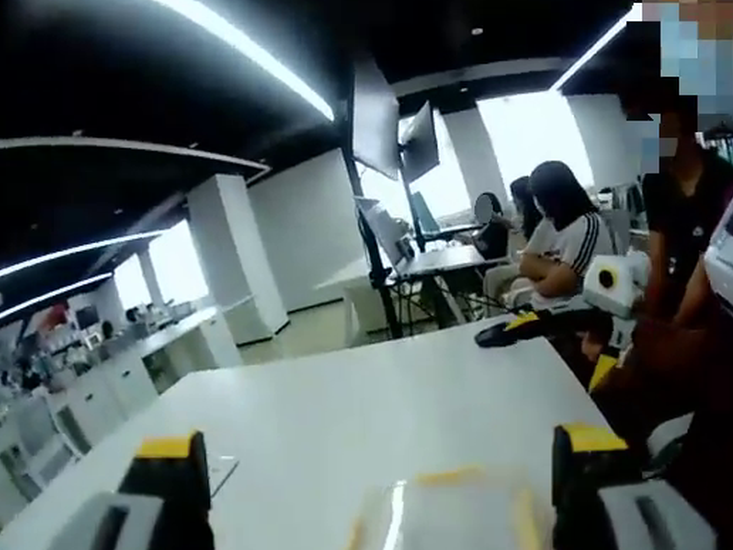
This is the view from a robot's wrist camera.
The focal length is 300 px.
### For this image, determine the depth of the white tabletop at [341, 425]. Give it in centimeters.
47.3 centimeters.

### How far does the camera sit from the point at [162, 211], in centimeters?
Maybe 446.8 centimeters.

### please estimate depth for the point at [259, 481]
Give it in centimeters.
Roughly 36.2 centimeters from the viewpoint.

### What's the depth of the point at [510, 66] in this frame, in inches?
The depth is 125.3 inches.

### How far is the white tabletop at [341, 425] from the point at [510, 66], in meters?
4.775 meters

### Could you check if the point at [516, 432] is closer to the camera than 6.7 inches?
no

